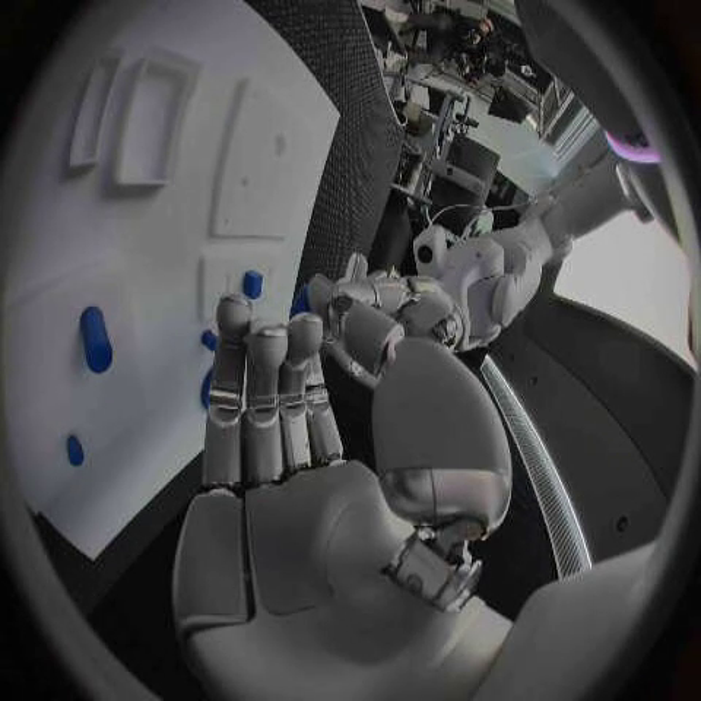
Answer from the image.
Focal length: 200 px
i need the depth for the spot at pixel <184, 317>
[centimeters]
13.8 cm.

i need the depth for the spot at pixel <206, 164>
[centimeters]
9.9 cm.

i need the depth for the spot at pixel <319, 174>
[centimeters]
22.2 cm.

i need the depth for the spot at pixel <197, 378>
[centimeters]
17.5 cm.

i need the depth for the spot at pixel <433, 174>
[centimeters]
79.7 cm.

